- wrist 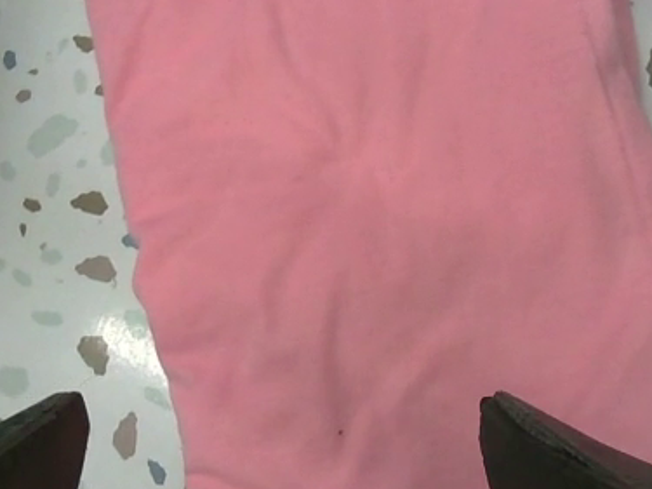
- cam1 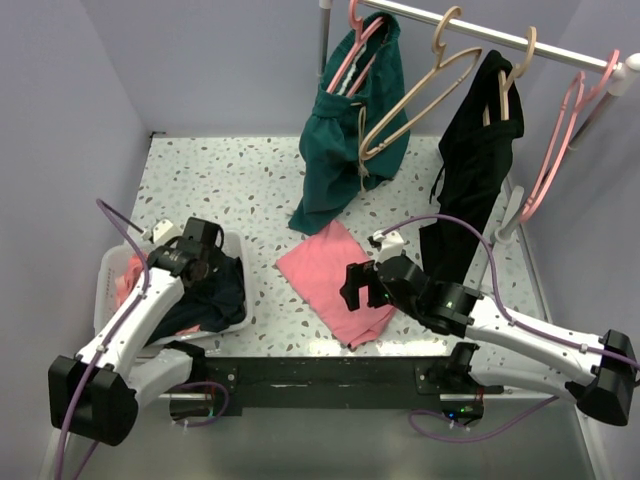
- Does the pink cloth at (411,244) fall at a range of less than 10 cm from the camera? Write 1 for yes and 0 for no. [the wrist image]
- 0
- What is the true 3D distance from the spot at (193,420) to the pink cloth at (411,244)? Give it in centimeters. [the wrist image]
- Approx. 11.3 cm
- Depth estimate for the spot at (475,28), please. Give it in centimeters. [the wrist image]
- Approx. 26.8 cm
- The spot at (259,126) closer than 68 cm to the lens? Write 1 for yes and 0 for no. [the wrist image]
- 1
